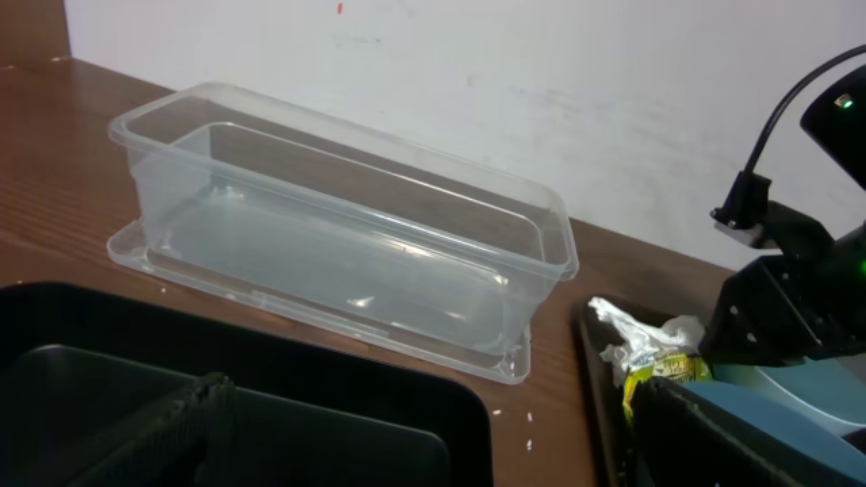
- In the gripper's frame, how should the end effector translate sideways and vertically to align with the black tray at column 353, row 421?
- left 4.9 cm and down 14.0 cm
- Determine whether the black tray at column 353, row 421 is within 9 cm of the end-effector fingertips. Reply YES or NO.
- NO
